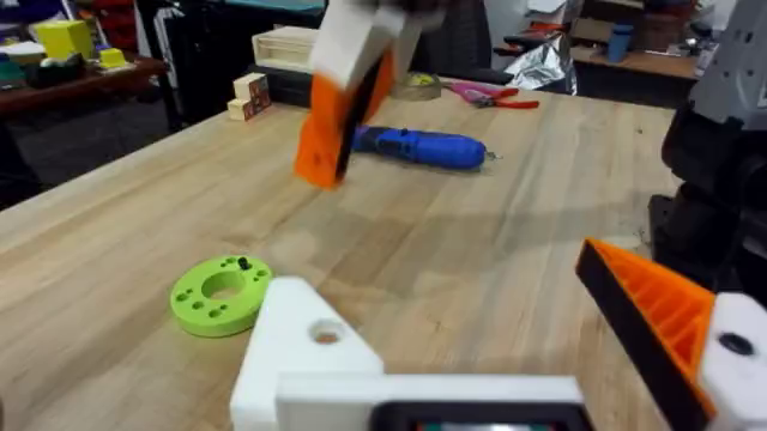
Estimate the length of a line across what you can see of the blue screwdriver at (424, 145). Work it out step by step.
True size ≈ 4.3 cm
Opposite edges: (422, 162), (426, 132)
Size in pixels = √((426 - 422)² + (162 - 132)²) = 30 px
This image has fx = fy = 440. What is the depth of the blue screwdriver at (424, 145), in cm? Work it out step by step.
Distance from the camera = focal length × true size / size in pixels = 440 × 4.3 / 30 = 63.1 cm
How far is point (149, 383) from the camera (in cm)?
32.4
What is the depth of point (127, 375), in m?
0.330
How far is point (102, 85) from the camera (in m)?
1.313
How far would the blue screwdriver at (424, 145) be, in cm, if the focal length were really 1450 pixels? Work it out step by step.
Distance from the camera = focal length × true size / size in pixels = 1450 × 4.3 / 30 = 207.8 cm
